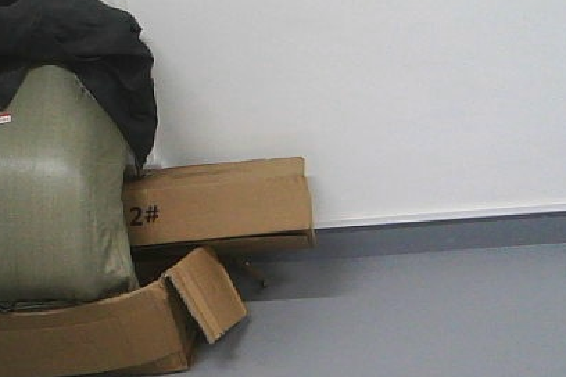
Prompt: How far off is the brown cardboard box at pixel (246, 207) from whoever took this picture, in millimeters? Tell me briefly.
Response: The camera is 1768 millimetres from the brown cardboard box at pixel (246, 207).

